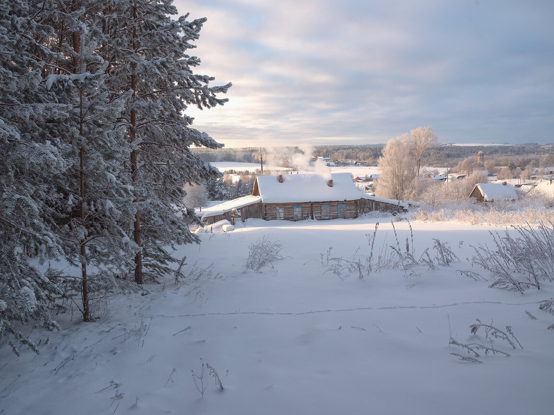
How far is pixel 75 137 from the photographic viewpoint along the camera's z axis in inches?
162

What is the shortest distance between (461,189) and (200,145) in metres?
44.1

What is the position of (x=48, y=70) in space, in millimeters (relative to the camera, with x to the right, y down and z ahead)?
(-4517, -2717, 6137)

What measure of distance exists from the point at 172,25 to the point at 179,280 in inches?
213

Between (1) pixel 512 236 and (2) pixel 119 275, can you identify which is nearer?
(2) pixel 119 275

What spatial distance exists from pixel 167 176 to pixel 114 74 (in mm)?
2384

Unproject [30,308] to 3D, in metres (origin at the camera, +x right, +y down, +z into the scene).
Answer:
(-2.49, 1.02, 3.13)

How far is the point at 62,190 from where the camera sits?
4.61m

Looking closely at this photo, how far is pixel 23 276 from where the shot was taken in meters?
3.64

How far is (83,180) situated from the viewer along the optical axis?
4407 millimetres

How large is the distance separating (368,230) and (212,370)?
463 inches

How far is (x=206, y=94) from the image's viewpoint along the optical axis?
676cm

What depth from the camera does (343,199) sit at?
3224 cm

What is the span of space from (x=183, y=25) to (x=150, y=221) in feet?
13.8

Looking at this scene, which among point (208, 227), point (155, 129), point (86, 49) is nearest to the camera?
point (86, 49)

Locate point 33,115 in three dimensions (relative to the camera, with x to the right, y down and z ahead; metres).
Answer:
(-2.99, -1.13, 3.81)

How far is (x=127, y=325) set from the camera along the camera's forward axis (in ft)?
14.6

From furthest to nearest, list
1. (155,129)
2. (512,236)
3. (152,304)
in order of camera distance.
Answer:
(512,236), (155,129), (152,304)

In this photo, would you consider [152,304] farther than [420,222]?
No

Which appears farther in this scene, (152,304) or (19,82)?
(152,304)

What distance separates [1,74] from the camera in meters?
3.83

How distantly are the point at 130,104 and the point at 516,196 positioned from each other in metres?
47.2

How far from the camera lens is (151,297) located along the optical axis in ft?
18.8
